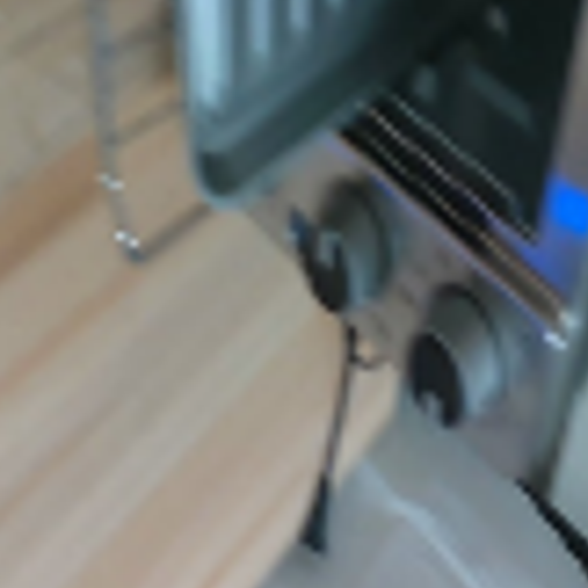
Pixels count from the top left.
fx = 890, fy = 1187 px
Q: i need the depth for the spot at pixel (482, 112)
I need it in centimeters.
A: Close to 36.8 centimeters.
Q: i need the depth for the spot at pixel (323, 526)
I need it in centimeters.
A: Close to 81.8 centimeters.
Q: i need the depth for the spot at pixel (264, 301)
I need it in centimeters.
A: Close to 60.1 centimeters.
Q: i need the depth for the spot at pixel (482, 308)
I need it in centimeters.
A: Close to 35.9 centimeters.
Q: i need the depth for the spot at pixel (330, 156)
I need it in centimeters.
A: Close to 39.3 centimeters.
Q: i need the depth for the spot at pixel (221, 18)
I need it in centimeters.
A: Close to 31.5 centimeters.
